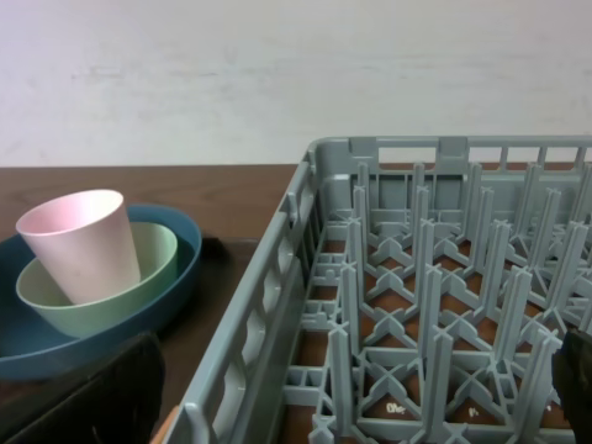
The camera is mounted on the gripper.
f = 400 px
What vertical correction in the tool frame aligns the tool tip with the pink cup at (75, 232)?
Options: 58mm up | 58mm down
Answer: 58mm down
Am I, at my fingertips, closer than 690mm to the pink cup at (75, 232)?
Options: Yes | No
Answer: Yes
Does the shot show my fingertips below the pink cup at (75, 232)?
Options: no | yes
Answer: yes
